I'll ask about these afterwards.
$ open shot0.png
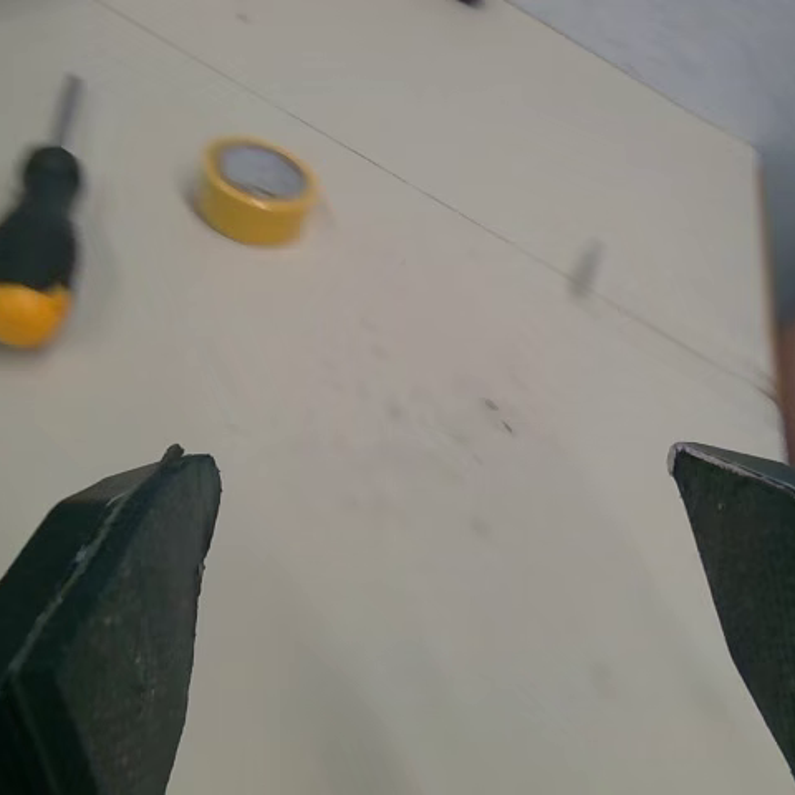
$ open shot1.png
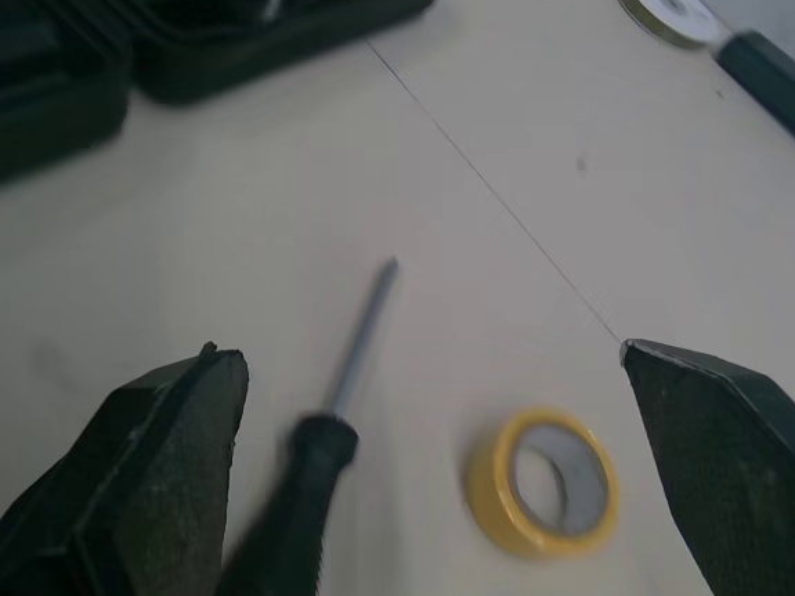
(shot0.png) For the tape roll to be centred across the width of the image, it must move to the right.
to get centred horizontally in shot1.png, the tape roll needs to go left.
